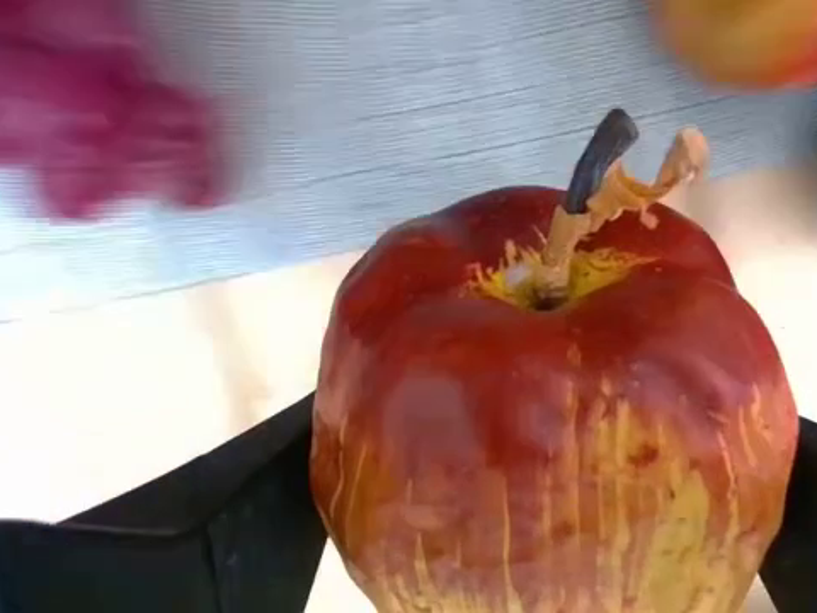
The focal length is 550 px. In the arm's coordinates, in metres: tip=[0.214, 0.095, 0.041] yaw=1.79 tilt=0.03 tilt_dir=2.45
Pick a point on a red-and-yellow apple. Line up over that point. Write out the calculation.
Red-and-yellow apple: pixel (555, 392)
Where the gripper would land: (537, 404)
Offset right in the picture ≈ -0.003 m
Offset up in the picture ≈ 0.023 m
Picture right, in the arm's axes = (cos(yaw), sin(yaw)) = (cos(1.79), sin(1.79)) = (-0.217, 0.976)
Picture up, in the arm's axes = (-sin(yaw), cos(yaw)) = (-0.976, -0.217)
Move = offset right × picture right + offset up × picture up = -0.003 × (-0.217, 0.976) + 0.023 × (-0.976, -0.217) = (-0.022, -0.008) m
New position = tip + move = (0.214, 0.095) + (-0.022, -0.008) = (0.192, 0.087) m
Distance to move = √((-0.022)² + (-0.008)²) = 0.023 m
Lined up before moving (within 0.02 m)? 0.023 ≥ 0.02, so no
